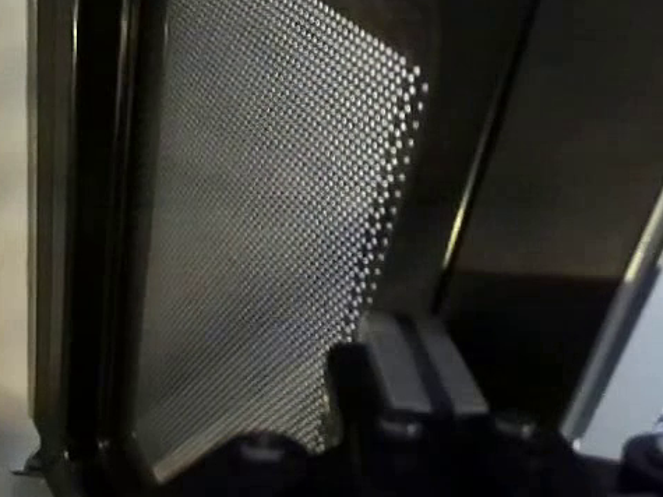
Question: Distance from camera to point <526, 166>: does it exceed 8 centimetres? Reply YES or NO.
Answer: YES.

Question: Depth of point <6, 475> from the viewer?
Answer: Point <6, 475> sits about 43.0 centimetres away.

Question: Compare the depth of point <489, 166> and point <649, 130>. Which is farther?
Answer: Point <489, 166> is more distant.

Question: Is it point <279, 486> or point <546, 141> that's farther from the camera?
Answer: Point <546, 141> is the farther one.

